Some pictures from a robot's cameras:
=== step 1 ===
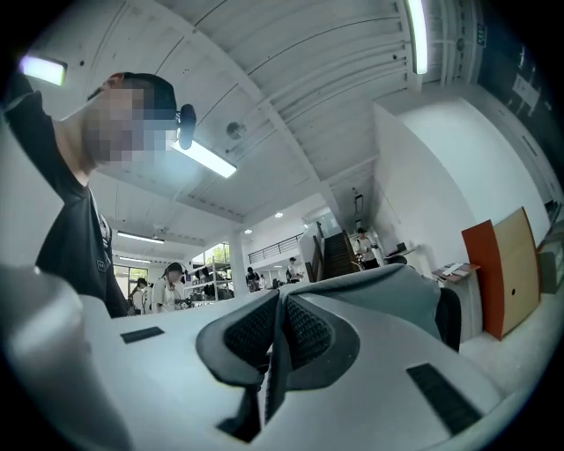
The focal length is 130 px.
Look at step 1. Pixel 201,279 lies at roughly 2.99 m from the camera.
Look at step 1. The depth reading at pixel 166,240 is 3.13 m.
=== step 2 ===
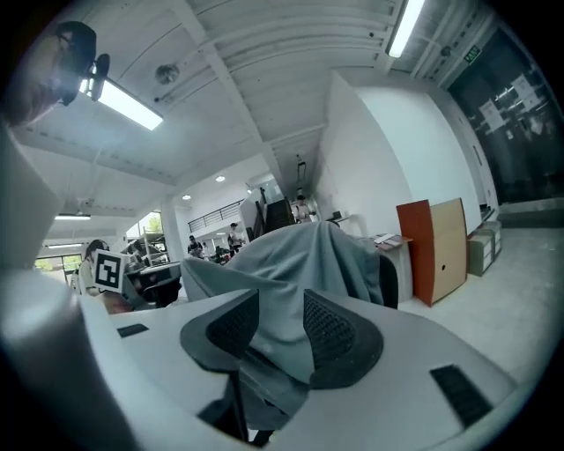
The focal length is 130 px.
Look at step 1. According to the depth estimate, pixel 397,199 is 2.03 m from the camera.
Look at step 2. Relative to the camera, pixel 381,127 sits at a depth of 0.95 m.
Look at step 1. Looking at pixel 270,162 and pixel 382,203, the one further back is pixel 382,203.
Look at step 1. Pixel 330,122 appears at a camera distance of 1.50 m.
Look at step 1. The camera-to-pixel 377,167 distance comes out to 2.27 m.
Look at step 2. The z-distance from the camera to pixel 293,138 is 2.46 m.
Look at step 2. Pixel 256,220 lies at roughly 5.44 m from the camera.
